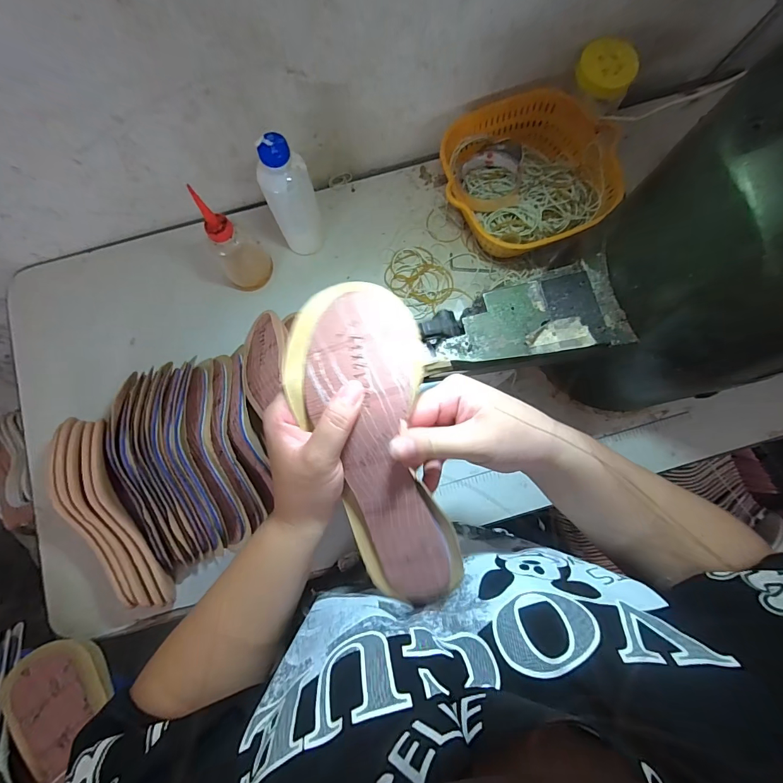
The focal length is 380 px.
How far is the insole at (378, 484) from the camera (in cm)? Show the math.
Edges: (340, 283), (396, 599)
Physical size ≈ 24.0 cm
Size in the image = sqrt((396 - 340)^2 + (599 - 283)^2) = 321 px
Depth = focal length * physical size / size in the image = 380 * 24.0 / 321 = 28.4 cm
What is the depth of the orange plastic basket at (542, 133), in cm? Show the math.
Edges: (446, 198), (617, 137)
Physical size ≈ 24.6 cm
Size in the image = sqrt((617 - 446)^2 + (198 - 137)^2) = 182 px
Depth = focal length * physical size / size in the image = 380 * 24.6 / 182 = 51.4 cm
